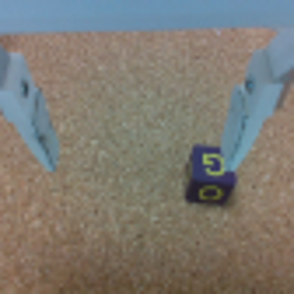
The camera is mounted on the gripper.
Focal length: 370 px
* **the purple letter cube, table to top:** 3.5 cm.
